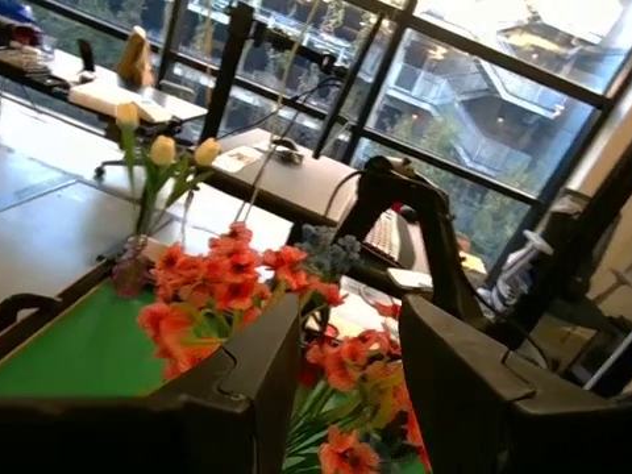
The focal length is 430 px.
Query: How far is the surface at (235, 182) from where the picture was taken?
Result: 3.7 ft.
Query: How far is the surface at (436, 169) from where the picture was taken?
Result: 11.8 ft.
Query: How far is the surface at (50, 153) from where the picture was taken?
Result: 9.4 ft.
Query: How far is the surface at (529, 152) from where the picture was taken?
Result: 11.5 ft.
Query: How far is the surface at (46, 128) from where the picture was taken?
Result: 10.5 ft.
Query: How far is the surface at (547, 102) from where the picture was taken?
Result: 11.0 ft.
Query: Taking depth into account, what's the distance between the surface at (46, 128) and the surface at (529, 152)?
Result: About 12.5 ft apart.
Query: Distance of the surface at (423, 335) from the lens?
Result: Estimated at 0.3 ft.
